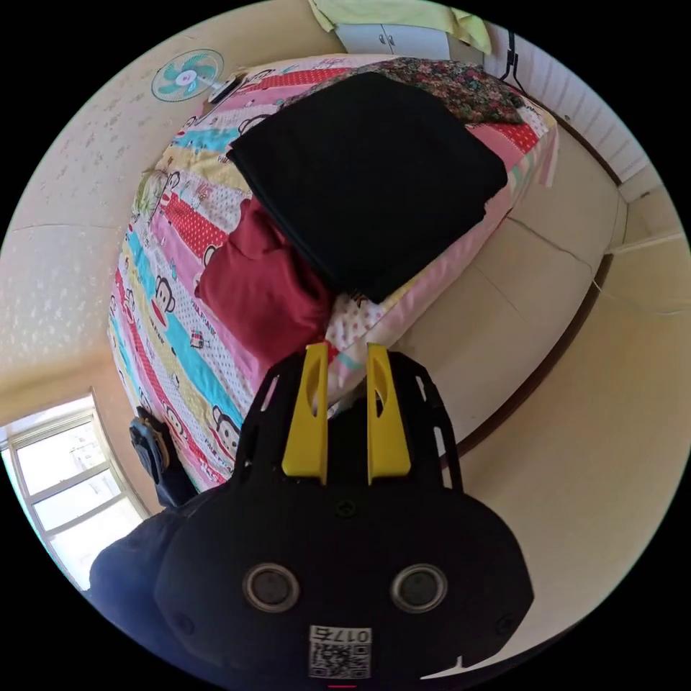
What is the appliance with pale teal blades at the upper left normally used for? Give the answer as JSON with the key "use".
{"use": "moving air to cool people or a room"}
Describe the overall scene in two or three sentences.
A black gripper with yellow fingertips points toward a bed in a bright bedroom. A large black cloth and a dark red one lie on colourful bedding printed with cartoon monkeys. A fan stands on the far side near a pale wall, and a window is at the lower left.
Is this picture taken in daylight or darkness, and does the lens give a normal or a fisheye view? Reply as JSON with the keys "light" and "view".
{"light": "daylight", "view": "fisheye"}
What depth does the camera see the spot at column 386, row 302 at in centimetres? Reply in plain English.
About 24.3 cm from the camera.
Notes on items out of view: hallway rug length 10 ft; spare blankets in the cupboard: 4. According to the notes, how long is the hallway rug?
The hallway rug is 10 ft long.
